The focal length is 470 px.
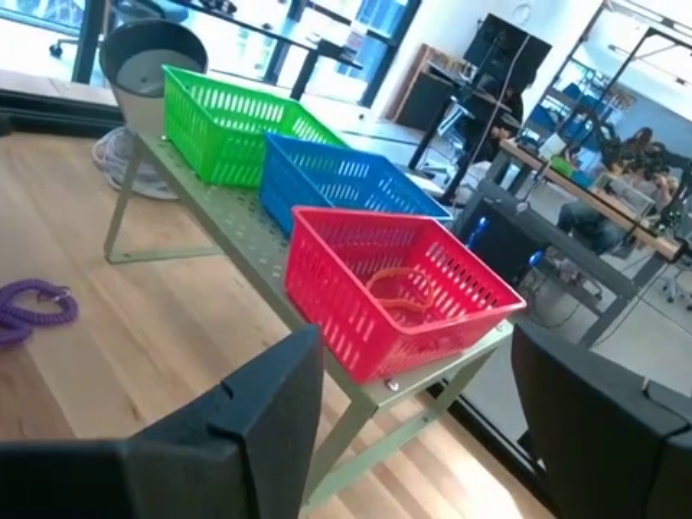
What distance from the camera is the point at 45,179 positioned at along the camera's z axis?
544 mm

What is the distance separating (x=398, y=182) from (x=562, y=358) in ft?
1.29

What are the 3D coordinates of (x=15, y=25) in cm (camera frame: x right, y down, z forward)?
(-200.4, -142.4, 297.0)

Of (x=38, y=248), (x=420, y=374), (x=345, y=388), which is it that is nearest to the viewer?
(x=345, y=388)

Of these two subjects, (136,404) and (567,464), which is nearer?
(567,464)

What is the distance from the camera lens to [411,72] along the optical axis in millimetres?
4498

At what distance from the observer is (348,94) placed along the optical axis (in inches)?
178.80

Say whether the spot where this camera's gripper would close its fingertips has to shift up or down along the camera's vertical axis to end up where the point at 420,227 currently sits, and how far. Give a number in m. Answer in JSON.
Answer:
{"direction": "up", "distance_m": 0.045}

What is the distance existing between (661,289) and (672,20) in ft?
7.53

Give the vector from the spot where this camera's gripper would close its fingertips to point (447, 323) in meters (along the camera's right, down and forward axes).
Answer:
(0.041, 0.020, 0.164)

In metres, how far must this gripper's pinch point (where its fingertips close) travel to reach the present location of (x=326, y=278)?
0.17

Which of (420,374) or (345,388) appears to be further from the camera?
(420,374)

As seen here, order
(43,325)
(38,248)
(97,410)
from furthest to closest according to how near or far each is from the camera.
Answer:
(38,248) → (43,325) → (97,410)

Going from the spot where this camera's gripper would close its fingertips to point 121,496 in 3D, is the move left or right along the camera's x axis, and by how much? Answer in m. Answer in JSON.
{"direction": "left", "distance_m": 0.037}

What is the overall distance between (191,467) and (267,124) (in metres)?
0.49

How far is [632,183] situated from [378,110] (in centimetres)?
264.7

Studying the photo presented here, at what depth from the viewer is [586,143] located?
287.7 cm

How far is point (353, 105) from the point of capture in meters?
4.61

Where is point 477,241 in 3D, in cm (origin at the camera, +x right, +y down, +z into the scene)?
(86.0, -11.7, 296.5)

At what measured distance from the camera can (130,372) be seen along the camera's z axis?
38.5 centimetres

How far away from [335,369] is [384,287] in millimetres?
109

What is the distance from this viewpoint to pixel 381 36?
13.862ft

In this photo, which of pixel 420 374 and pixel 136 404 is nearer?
pixel 420 374

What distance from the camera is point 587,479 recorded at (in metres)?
0.07

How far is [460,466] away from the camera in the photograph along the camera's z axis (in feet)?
1.48

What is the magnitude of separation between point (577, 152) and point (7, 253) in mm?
3047

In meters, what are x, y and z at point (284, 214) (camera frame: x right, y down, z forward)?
(-0.048, -0.036, 0.379)
